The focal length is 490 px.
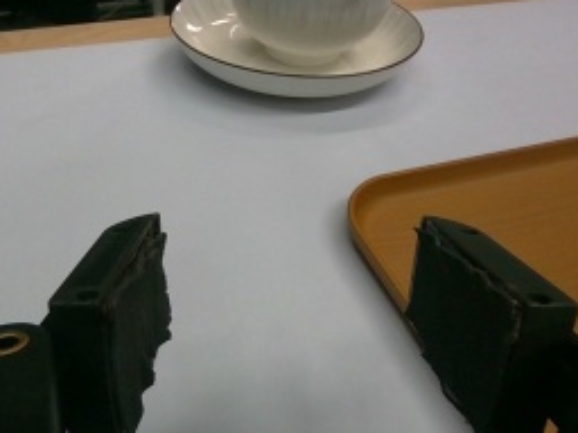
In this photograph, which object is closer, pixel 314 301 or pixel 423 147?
pixel 314 301

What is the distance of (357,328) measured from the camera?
0.678ft

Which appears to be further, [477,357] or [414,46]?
[414,46]

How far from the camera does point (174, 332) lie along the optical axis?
19.5 centimetres

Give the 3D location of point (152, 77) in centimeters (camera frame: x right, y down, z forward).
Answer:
(-9.9, -10.1, 35.2)

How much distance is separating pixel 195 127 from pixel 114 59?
11.3 cm

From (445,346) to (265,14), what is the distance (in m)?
0.272

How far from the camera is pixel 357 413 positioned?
0.178m

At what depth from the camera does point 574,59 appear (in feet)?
1.391

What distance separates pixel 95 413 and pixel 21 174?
0.227 metres

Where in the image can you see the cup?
[312,5]

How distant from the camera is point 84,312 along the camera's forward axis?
69mm

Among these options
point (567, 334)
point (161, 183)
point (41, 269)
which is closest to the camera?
point (567, 334)

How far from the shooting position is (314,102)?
34.2cm

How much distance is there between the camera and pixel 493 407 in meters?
0.079

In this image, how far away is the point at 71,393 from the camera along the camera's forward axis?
7.2cm

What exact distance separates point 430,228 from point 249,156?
0.197 metres

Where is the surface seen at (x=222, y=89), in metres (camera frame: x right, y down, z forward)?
(-0.047, -0.090, 0.346)
